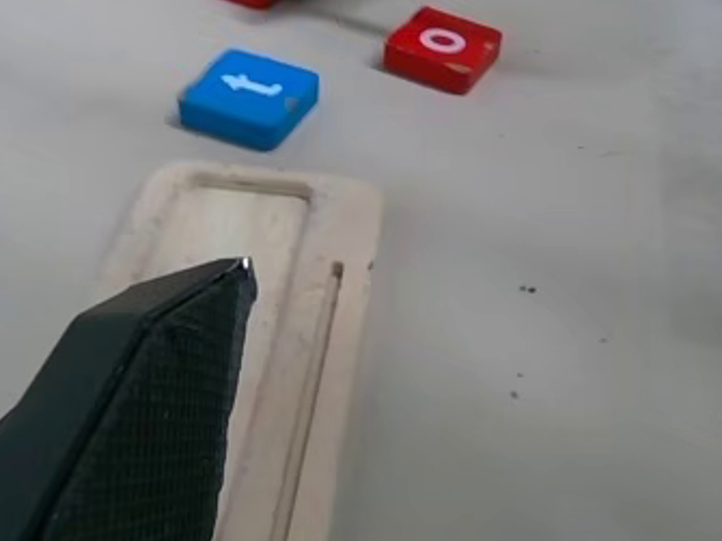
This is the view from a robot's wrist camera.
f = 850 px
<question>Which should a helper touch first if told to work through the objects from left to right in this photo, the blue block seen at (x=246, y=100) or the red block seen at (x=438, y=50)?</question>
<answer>the blue block</answer>
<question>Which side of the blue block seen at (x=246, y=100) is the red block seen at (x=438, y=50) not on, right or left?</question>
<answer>left</answer>
